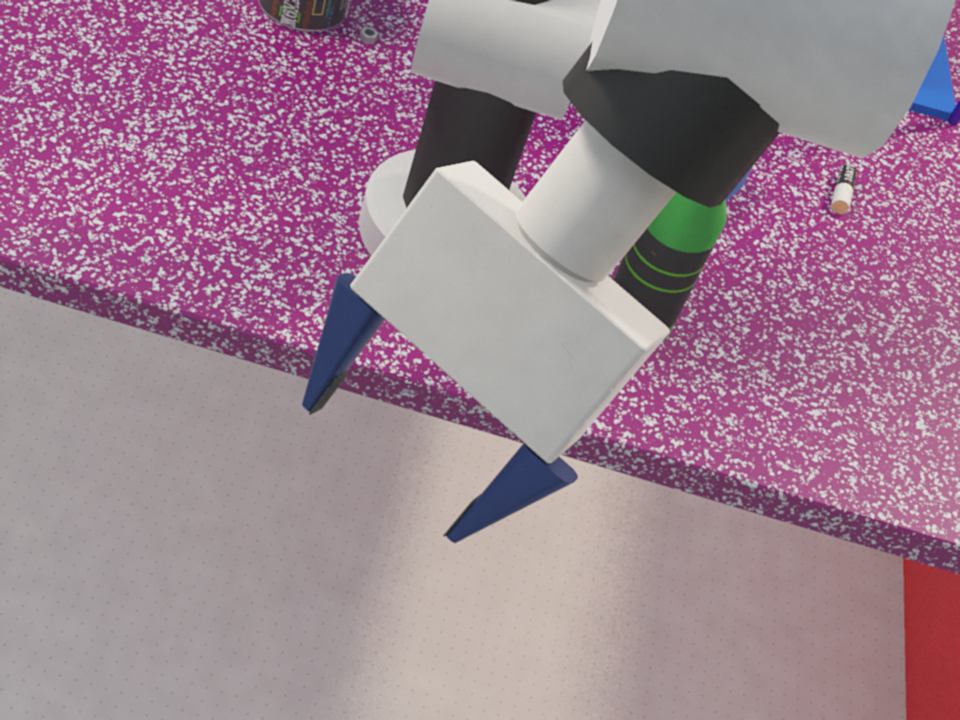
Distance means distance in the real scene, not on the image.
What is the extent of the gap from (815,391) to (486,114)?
321mm

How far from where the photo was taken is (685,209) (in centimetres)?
100.1

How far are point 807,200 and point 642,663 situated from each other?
783 millimetres

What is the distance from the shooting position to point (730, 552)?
1.990 metres

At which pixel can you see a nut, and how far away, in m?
[368,35], 1.243 m

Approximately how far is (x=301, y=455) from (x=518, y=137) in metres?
0.989

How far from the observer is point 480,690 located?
69.61 inches

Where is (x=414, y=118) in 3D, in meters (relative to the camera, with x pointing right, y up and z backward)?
(-0.051, 0.188, -1.190)

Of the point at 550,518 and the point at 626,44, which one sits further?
the point at 550,518

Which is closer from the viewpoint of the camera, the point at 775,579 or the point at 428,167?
the point at 428,167

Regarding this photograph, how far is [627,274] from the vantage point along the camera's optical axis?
1.057 m

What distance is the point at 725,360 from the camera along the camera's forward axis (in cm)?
109.9

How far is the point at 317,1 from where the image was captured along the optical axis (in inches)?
47.32

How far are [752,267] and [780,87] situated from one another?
685mm

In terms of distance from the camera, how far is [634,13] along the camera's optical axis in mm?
485

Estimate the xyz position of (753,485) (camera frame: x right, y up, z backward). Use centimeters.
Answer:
(18.4, -8.4, -103.0)

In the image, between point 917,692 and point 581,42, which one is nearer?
point 581,42

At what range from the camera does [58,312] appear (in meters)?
1.979
